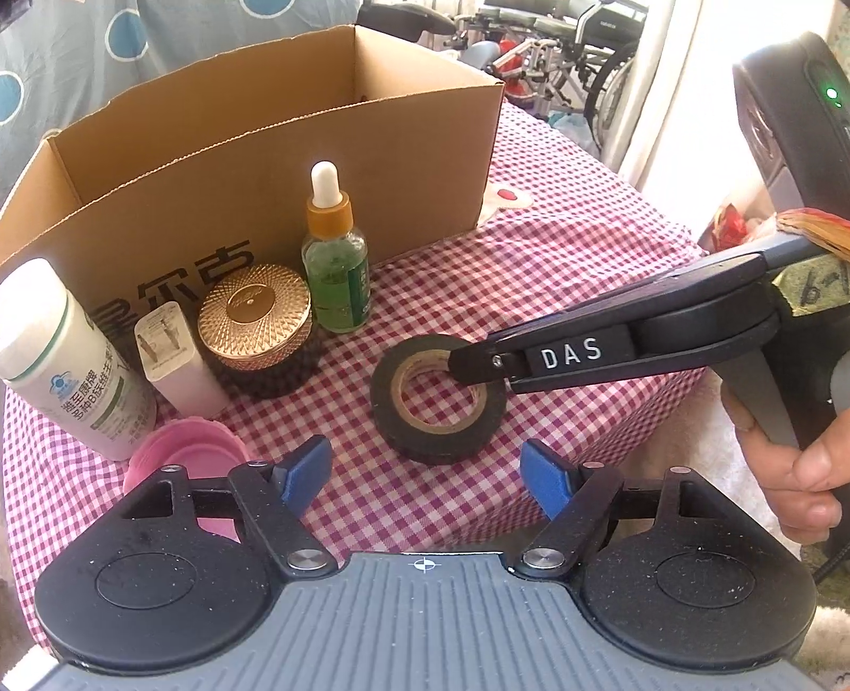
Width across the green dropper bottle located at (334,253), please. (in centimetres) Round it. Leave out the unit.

3

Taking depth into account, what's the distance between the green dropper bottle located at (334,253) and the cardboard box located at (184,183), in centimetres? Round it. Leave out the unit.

7

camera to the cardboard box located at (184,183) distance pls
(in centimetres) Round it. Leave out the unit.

13

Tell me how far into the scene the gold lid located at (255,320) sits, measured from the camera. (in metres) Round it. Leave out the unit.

0.16

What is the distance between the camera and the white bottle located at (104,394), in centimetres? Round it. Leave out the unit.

13

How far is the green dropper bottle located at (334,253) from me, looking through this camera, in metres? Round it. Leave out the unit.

0.17

